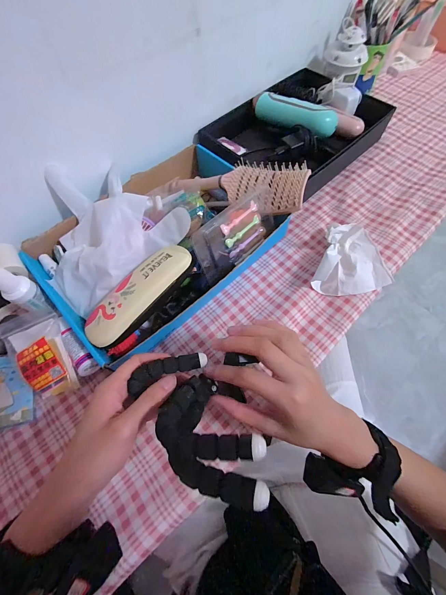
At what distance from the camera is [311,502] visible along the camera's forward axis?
0.40 metres

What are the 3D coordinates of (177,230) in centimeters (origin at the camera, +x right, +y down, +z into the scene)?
(-6.2, -9.2, 34.3)

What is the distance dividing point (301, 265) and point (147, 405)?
294mm

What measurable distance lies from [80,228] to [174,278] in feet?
0.55

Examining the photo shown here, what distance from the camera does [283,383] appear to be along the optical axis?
21.7 centimetres

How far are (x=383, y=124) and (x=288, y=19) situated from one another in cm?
25.4

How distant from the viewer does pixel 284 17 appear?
43.6 cm

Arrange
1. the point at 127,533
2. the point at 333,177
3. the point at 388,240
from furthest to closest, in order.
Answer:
the point at 333,177 → the point at 388,240 → the point at 127,533

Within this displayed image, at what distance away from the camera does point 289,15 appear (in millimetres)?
440

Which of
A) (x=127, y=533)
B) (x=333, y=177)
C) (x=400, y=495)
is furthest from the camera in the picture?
(x=333, y=177)

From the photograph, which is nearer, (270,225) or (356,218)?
(270,225)

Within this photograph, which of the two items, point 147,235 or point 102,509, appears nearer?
point 102,509

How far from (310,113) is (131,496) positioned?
0.63 meters

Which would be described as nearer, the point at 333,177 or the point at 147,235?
the point at 147,235

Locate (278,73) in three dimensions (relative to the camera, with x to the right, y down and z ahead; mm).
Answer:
(109, -445, 499)

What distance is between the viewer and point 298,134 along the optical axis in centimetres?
42.5

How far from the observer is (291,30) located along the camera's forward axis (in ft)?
1.51

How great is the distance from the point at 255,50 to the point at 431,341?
122.1 centimetres

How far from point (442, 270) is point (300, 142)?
1.24m

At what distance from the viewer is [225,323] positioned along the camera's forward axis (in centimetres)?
35.4

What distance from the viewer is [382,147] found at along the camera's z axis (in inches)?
19.92

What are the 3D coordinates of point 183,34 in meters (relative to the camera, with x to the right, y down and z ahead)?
(-0.054, -0.360, 0.344)

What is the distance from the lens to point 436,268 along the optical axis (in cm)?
121.9
